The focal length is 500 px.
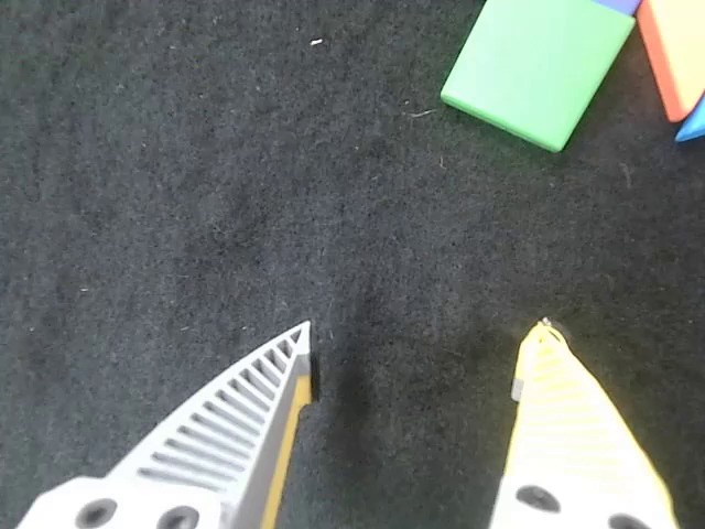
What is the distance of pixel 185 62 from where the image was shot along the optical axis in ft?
0.493

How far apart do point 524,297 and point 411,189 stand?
0.041 m

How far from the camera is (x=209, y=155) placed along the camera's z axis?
146 mm

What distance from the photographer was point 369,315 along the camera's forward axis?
0.135 meters

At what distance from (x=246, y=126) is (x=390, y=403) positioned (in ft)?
0.287

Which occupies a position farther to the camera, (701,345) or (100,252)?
(100,252)

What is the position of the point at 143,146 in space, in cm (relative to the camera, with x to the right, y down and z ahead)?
(-5.8, -3.3, 14.9)

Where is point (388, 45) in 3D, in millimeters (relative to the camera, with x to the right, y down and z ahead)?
(14, -60, 143)

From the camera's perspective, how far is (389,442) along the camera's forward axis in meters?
0.131

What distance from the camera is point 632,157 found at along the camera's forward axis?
131mm

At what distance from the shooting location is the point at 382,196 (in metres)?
0.138

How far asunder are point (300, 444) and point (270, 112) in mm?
93

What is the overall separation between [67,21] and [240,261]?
3.75 inches

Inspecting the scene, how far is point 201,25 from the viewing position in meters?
0.151

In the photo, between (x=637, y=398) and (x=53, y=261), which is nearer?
(x=637, y=398)

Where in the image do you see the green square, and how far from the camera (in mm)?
(539, 68), 125 mm

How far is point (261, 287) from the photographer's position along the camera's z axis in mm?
139
